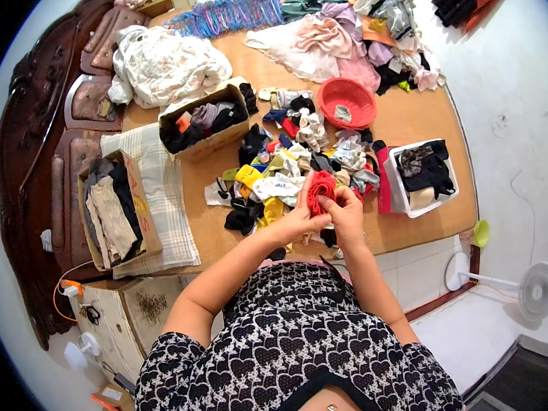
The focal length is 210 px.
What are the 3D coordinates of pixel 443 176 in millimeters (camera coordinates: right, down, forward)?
(667, -115, 635)

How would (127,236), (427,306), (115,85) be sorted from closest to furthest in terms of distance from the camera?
(127,236)
(115,85)
(427,306)

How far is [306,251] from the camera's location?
828 millimetres

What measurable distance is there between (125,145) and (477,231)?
247.4 cm

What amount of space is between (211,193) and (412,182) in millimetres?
801

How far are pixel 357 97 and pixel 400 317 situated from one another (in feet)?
3.08

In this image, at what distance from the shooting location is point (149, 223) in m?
0.72

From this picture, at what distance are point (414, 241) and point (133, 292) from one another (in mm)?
1335

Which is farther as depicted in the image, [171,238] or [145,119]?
[145,119]

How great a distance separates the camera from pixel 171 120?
69.8 centimetres

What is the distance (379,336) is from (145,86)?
46.15 inches

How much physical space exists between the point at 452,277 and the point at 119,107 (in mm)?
2828

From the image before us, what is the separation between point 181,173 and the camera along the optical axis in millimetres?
879

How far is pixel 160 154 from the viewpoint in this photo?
2.722ft

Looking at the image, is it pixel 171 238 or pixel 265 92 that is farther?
pixel 265 92

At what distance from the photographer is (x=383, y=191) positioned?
33.63 inches

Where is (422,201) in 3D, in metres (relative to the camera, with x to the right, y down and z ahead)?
(0.595, -0.015, 0.696)

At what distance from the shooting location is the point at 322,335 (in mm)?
205

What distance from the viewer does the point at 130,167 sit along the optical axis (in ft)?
2.20

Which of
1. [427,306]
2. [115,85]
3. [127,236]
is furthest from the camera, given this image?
[427,306]

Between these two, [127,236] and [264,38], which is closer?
[127,236]

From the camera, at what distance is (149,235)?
2.230ft

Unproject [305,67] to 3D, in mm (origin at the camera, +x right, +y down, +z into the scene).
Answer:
(144, -697, 893)
